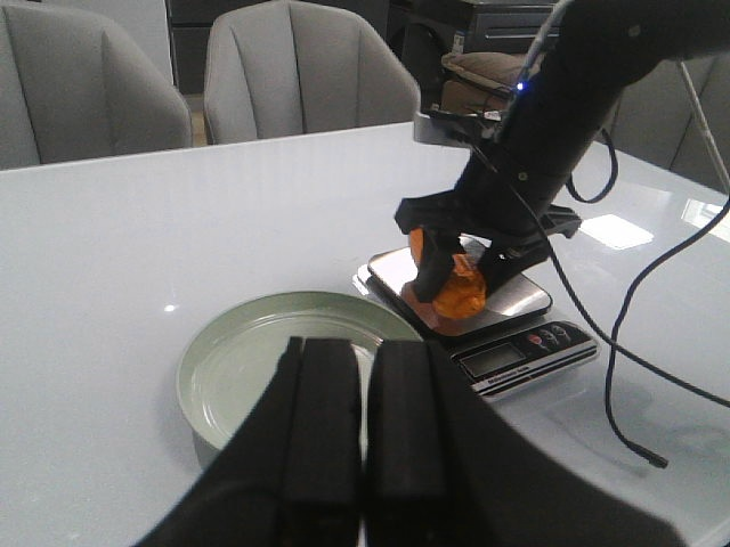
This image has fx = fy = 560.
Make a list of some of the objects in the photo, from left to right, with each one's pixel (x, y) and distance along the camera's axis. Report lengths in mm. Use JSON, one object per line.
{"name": "gray chair", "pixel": [74, 86], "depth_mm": 1010}
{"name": "gray chair", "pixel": [275, 67], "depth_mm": 1200}
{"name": "digital kitchen scale", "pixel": [510, 344], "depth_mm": 481}

